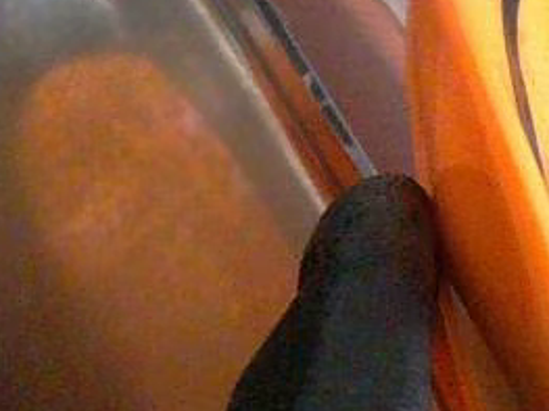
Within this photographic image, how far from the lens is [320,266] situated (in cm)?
7.9

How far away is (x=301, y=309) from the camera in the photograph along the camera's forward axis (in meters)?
0.07

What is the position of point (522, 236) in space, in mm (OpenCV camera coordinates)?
(22, 3, 73)

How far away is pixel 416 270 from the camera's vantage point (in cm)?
7.8

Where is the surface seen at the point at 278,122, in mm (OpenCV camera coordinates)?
(1, -18, 188)

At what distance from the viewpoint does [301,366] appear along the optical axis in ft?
0.22

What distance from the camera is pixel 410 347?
69 mm

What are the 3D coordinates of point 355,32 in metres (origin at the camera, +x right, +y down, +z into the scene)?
(0.027, -0.058, 0.282)

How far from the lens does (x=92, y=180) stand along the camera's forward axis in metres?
0.20

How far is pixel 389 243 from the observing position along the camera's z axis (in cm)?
7.9

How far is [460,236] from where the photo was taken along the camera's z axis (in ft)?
0.28

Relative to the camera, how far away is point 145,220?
203mm

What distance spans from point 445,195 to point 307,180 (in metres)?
0.10

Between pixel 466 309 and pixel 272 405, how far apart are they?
0.03 meters
